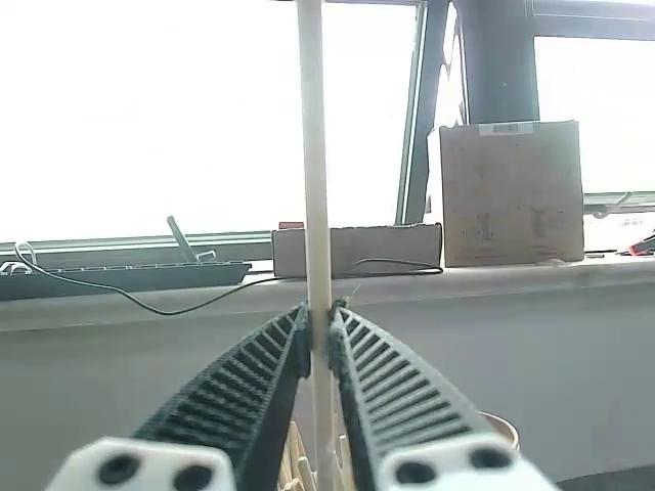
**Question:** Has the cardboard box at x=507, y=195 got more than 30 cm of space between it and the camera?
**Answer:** Yes

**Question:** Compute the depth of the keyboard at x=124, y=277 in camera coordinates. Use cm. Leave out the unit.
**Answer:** 45.0

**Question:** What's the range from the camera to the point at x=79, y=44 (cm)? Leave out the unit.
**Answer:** 77.6

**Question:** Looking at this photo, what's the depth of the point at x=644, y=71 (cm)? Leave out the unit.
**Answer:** 108.6

